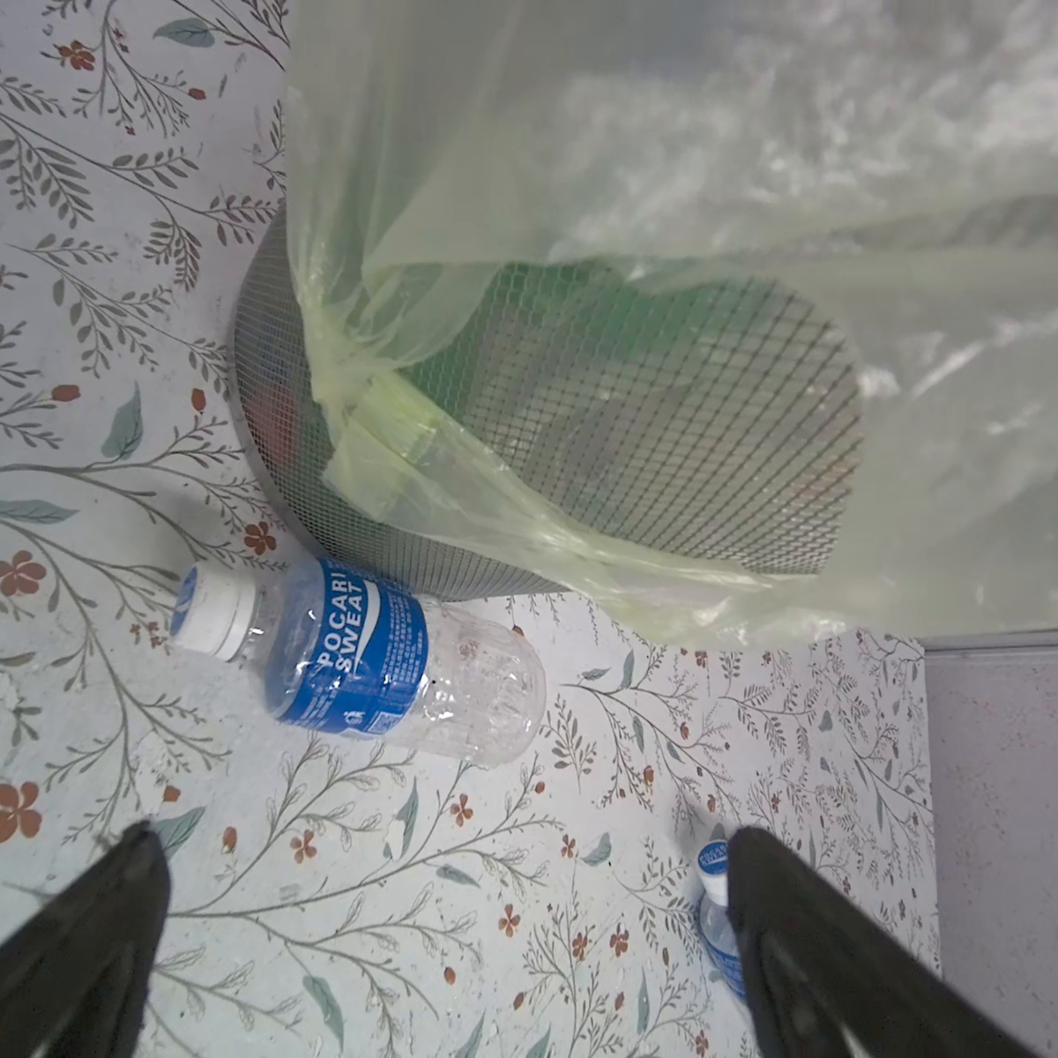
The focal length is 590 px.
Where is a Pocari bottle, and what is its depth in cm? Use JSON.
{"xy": [372, 663], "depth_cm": 21.9}
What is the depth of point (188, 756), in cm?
23.4
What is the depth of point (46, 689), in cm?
21.1
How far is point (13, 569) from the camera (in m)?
0.212
